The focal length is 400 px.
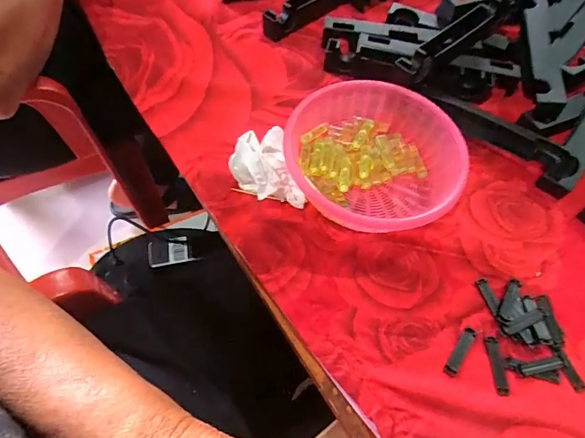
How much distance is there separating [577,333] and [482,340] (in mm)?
84

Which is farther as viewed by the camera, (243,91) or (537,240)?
(243,91)

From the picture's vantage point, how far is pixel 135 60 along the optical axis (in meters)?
0.45

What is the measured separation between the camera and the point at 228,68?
47.8 cm

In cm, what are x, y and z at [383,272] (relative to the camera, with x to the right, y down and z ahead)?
(8.3, 4.9, 36.0)

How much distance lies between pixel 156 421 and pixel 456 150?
345 mm

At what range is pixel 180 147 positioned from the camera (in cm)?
40.9

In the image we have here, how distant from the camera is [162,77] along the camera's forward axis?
0.46 metres

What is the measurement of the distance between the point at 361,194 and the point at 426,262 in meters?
0.09

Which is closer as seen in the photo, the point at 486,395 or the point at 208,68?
the point at 486,395

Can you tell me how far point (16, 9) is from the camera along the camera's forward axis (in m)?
0.38

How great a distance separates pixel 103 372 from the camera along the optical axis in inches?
8.18

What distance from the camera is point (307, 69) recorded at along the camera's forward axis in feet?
1.59

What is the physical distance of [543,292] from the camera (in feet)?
1.18

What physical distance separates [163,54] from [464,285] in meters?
0.42

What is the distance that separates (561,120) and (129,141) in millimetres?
607

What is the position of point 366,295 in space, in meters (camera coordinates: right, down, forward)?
(0.066, 0.068, 0.352)

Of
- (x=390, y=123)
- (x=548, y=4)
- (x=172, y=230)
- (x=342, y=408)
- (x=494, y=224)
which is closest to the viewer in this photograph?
(x=342, y=408)

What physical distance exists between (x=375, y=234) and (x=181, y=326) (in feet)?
0.70

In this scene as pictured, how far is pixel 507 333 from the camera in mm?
342

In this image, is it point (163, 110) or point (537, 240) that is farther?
point (163, 110)

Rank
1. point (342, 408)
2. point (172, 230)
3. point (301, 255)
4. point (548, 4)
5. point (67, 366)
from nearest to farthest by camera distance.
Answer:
point (67, 366), point (342, 408), point (301, 255), point (548, 4), point (172, 230)

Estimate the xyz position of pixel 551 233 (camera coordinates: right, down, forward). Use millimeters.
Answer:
(258, 14, 396)
